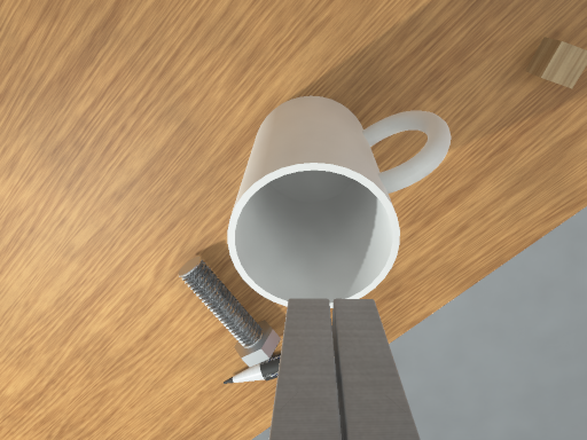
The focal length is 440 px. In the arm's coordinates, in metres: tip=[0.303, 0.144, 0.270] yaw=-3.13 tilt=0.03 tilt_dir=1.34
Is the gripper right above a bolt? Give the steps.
Bolt: at (231, 313)
Spot straight below the gripper: (315, 117)
Gap right in the picture ≈ -0.057 m
Gap up in the picture ≈ -0.136 m
Picture right, in the arm's axes = (cos(yaw), sin(yaw)) = (cos(-3.13), sin(-3.13)) = (-1.000, -0.012)
Picture up, in the arm's axes = (-sin(yaw), cos(yaw)) = (0.012, -1.000)
Move = gap right × picture right + gap up × picture up = -0.057 × (-1.000, -0.012) + (-0.136) × (0.012, -1.000) = (0.055, 0.137) m
New position = tip + move = (0.303, 0.144) + (0.055, 0.137) = (0.358, 0.281) m
Distance to move = √(0.055² + 0.137²) = 0.148 m
Lined up (within 0.02 m)? 0.148 ≥ 0.02, so no
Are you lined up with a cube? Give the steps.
Cube: at (558, 62)
Spot straight below the gripper: (315, 117)
Gap right in the picture ≈ 0.126 m
Gap up in the picture ≈ 0.035 m
Picture right, in the arm's axes = (cos(yaw), sin(yaw)) = (cos(-3.13), sin(-3.13)) = (-1.000, -0.012)
Picture up, in the arm's axes = (-sin(yaw), cos(yaw)) = (0.012, -1.000)
Move = gap right × picture right + gap up × picture up = 0.126 × (-1.000, -0.012) + 0.035 × (0.012, -1.000) = (-0.126, -0.037) m
New position = tip + move = (0.303, 0.144) + (-0.126, -0.037) = (0.177, 0.107) m
Distance to move = √((-0.126)² + (-0.037)²) = 0.131 m
Lined up (within 0.02 m)? 0.131 ≥ 0.02, so no
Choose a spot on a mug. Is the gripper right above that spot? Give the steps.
Mug: at (323, 210)
Spot straight below the gripper: (315, 117)
Gap right in the picture ≈ 0.006 m
Gap up in the picture ≈ -0.055 m
Picture right, in the arm's axes = (cos(yaw), sin(yaw)) = (cos(-3.13), sin(-3.13)) = (-1.000, -0.012)
Picture up, in the arm's axes = (-sin(yaw), cos(yaw)) = (0.012, -1.000)
Move = gap right × picture right + gap up × picture up = 0.006 × (-1.000, -0.012) + (-0.055) × (0.012, -1.000) = (-0.007, 0.055) m
New position = tip + move = (0.303, 0.144) + (-0.007, 0.055) = (0.296, 0.199) m
Distance to move = √((-0.007)² + 0.055²) = 0.055 m
Lined up (within 0.02 m)? 0.055 ≥ 0.02, so no
